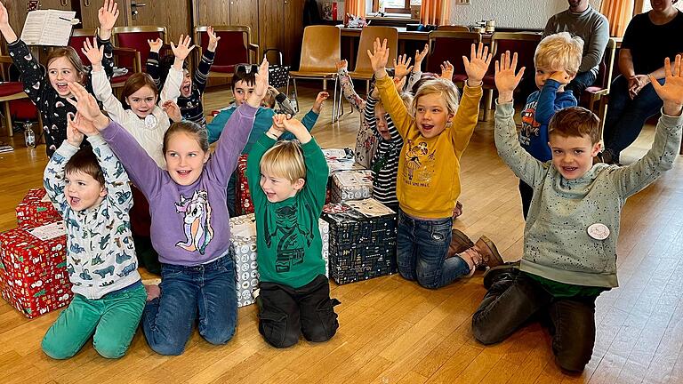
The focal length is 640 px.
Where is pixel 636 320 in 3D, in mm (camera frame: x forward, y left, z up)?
(2467, -1142, -498)

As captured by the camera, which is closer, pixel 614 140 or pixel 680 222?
pixel 680 222

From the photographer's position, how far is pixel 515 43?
6672mm

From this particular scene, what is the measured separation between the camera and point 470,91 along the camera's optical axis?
236cm

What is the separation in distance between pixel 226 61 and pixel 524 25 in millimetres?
3529

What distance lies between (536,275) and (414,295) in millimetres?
560

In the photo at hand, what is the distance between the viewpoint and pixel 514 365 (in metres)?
2.17

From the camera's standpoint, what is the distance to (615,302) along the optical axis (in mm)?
2604

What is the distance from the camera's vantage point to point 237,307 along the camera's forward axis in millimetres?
2525

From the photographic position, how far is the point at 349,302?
2.60m

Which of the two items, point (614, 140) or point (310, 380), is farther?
point (614, 140)

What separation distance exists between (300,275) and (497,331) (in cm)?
74

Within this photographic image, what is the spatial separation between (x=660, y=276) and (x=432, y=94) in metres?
1.35

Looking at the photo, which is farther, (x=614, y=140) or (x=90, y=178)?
(x=614, y=140)

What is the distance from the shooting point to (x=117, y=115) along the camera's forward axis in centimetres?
271

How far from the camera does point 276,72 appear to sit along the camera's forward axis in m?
6.00

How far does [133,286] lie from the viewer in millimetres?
2309

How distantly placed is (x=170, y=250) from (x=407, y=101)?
1.29m

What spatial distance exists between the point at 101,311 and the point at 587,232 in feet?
5.57

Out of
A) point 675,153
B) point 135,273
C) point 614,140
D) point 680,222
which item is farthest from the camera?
point 614,140

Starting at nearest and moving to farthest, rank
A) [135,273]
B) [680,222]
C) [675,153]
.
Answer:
[675,153], [135,273], [680,222]

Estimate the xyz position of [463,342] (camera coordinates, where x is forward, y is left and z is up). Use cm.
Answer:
(231, -44, -55)

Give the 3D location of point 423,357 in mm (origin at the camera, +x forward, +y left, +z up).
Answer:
(2209, -285, -575)
